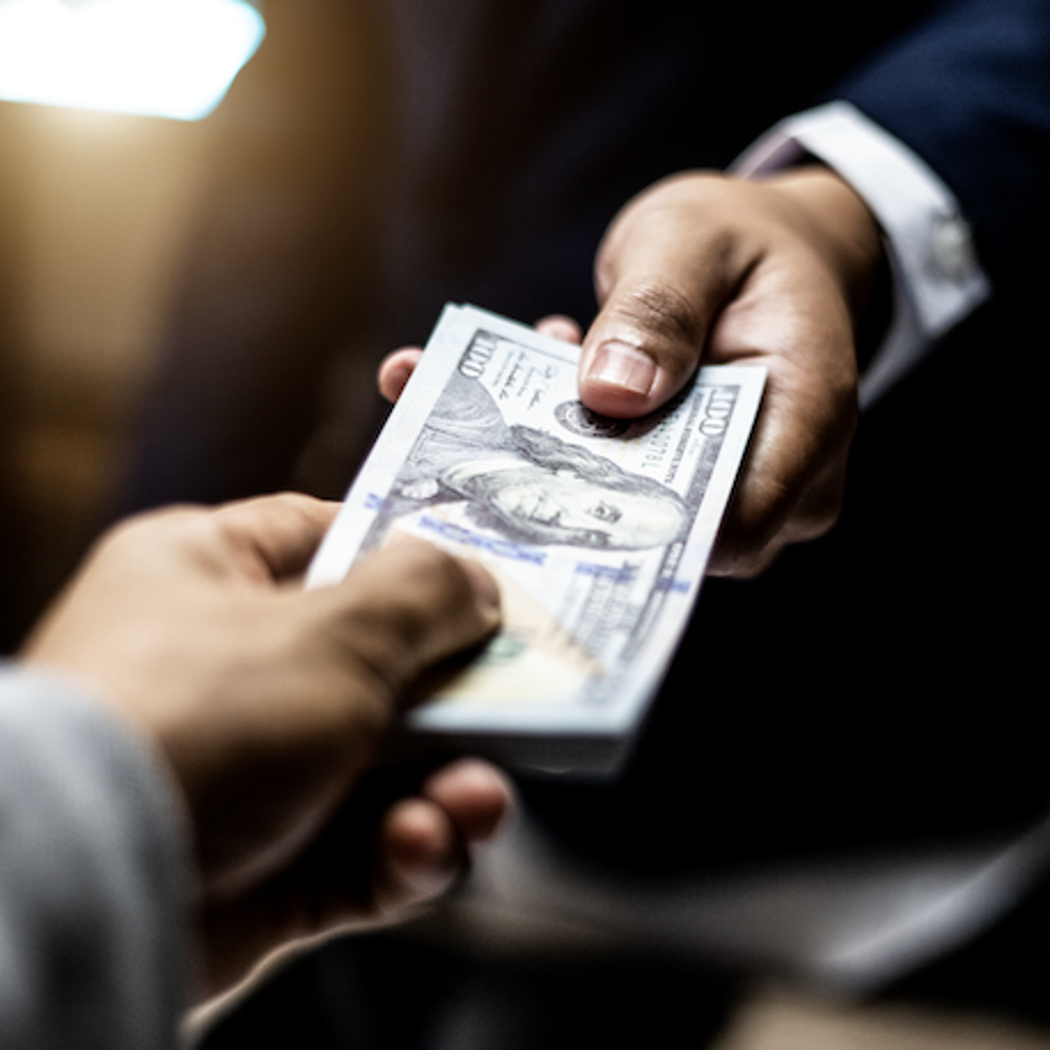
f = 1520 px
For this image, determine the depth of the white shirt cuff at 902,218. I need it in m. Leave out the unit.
0.351

